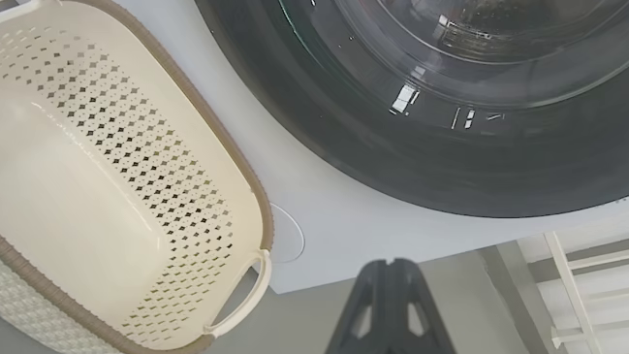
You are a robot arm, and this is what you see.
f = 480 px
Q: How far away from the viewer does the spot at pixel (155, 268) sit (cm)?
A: about 54.0 cm
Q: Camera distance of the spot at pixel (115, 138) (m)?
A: about 0.524 m
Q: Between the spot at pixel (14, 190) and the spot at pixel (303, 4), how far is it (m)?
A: about 0.311 m
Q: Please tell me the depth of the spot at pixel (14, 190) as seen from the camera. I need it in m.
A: about 0.469 m
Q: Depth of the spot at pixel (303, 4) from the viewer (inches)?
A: about 14.6 in
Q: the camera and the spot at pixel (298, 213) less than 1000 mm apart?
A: yes
